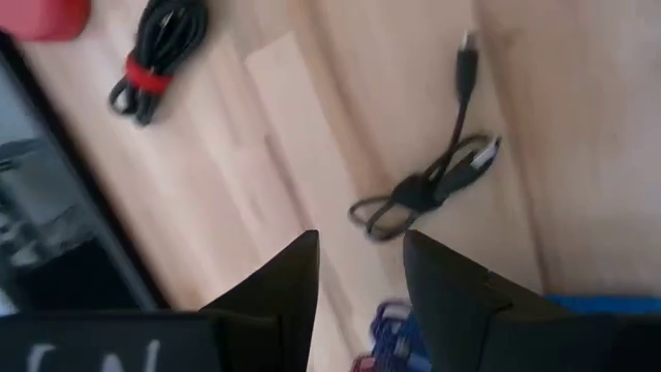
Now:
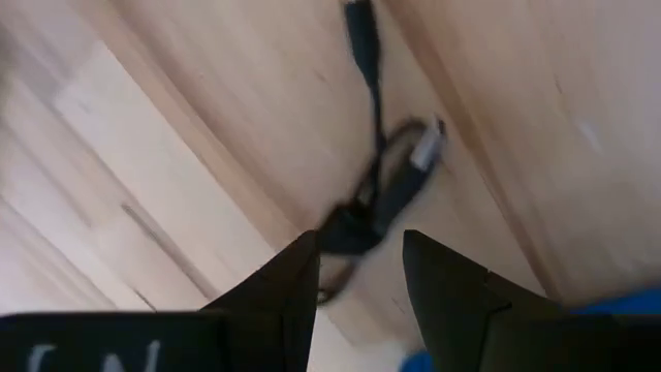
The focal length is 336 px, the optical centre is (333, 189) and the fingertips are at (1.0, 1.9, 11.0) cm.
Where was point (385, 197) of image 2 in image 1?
[446, 179]
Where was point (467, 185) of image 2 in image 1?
[507, 188]
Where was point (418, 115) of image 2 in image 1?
[486, 131]
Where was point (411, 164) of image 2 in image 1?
[470, 164]
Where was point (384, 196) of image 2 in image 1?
[445, 179]
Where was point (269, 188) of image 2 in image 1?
[369, 152]
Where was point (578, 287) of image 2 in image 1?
[569, 285]
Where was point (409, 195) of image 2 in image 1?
[464, 184]
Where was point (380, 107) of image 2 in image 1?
[463, 121]
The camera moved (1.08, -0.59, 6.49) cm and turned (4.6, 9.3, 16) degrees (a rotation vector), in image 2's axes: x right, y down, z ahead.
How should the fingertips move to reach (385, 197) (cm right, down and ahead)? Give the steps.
Same point in image 1: (446, 179)
Lens distortion: small
With the camera's turn undone = (446, 179) rotated by (-4.6, -9.3, -16) degrees = (385, 183)
Disparity in y = 183 - 197 = -14 px
Pixels from centre = 183 - 189 = -6 px
Depth = (focal length × move down - pixels from centre × move ahead) / disparity = (336 × (-0.59) - (-6) × 6.49) / (-14) = (-198.24 - (-38.94)) / (-14) = -159.3 / (-14) = 11.4 cm
Right of the camera = (x - centre x) × depth / focal length = (385 - 333) × 11.4 / 336 = 1.8 cm
Down from the camera = (y - centre y) × depth / focal length = (197 - 189) × 11.4 / 336 = 0.3 cm
Offset = (right, down, depth) - fingertips = (1.8, 0.3, 11.4) - (1.0, 1.9, 11.0) = (0.8, -1.6, 0.4) cm
Between the fingers? maybe
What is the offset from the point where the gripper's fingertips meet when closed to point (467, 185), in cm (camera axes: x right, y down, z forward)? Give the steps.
Same point in image 1: (507, 188)
Lens distortion: small, but the shift is too small to rely on once the turn is undone
Depth ≈ 12.7 cm
Right of the camera = (x - centre x) × depth / focal length = (467 - 333) × 12.7 / 336 = 5.1 cm
Down from the camera = (y - centre y) × depth / focal length = (185 - 189) × 12.7 / 336 = -0.2 cm
Offset = (right, down, depth) - fingertips = (5.1, -0.2, 12.7) - (1.0, 1.9, 11.0) = (4.1, -2.1, 1.7) cm
Between the fingers? no
